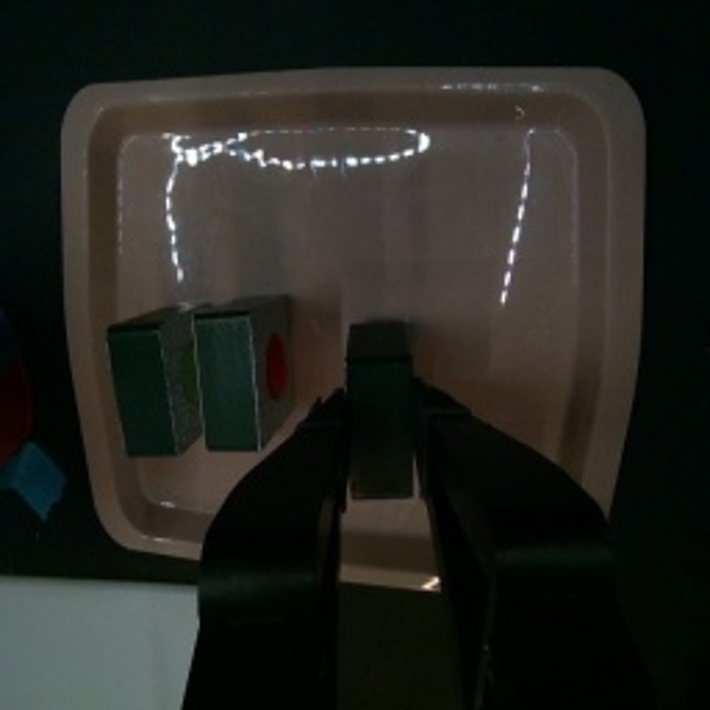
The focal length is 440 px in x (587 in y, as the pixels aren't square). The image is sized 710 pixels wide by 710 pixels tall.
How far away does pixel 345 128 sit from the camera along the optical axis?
16.1 centimetres

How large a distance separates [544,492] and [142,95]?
0.171m

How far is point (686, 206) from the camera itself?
0.491 ft

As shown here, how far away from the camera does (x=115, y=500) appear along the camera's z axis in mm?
193

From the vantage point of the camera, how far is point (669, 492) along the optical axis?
0.541 ft

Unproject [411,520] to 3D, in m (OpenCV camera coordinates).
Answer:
(0.023, 0.051, 0.182)

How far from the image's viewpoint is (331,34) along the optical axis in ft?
0.516

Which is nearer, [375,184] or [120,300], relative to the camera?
[375,184]

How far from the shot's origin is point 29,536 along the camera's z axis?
0.212 meters

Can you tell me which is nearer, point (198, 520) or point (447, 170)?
point (447, 170)

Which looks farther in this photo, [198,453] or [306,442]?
[198,453]

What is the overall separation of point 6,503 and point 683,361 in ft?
0.986

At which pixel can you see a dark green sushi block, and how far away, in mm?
(381,345), 145 mm

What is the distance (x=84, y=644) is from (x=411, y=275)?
0.212 meters

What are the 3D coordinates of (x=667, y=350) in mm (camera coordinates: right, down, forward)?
(113, -2, 158)

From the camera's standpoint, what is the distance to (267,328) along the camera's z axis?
154 millimetres

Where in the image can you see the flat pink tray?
(528, 306)

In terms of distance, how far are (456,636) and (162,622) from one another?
0.165 m

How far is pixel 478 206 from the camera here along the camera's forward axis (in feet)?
0.522
